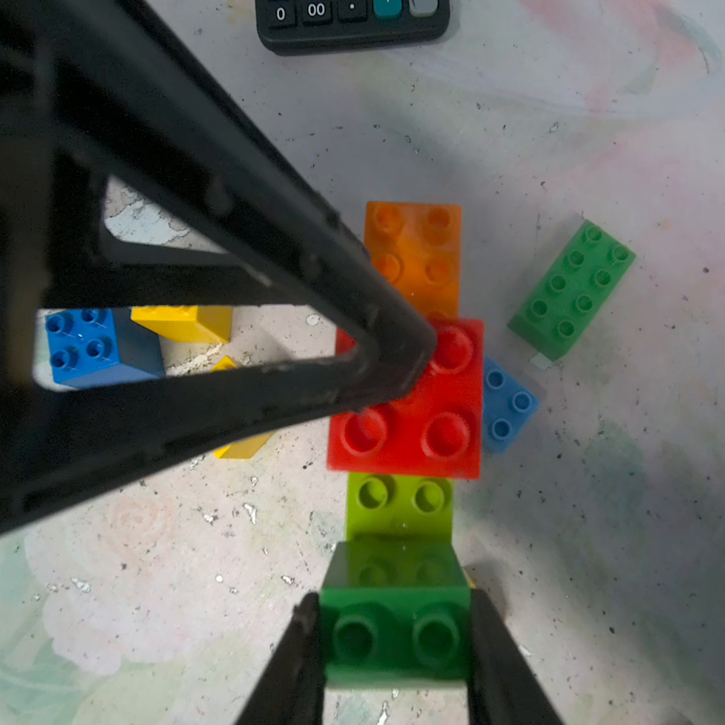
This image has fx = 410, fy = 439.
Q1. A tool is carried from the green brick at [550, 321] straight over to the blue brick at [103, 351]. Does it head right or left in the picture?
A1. left

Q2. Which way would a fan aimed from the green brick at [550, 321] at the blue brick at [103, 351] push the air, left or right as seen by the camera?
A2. left

